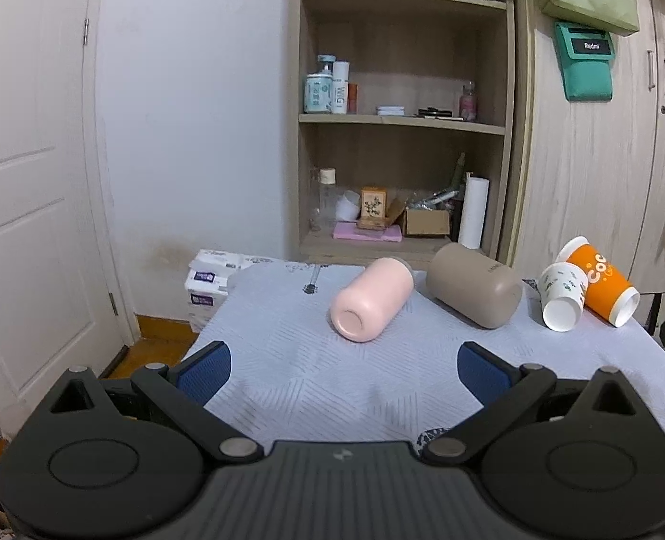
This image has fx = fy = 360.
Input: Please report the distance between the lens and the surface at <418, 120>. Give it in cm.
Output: ~70.5 cm.
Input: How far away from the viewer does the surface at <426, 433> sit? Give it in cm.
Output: ~25.6 cm.
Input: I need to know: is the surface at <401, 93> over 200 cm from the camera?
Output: No.
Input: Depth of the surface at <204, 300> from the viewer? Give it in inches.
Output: ~38.3 in.
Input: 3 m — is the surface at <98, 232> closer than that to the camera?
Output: Yes.
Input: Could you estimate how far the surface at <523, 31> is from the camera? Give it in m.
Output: ~0.552 m.
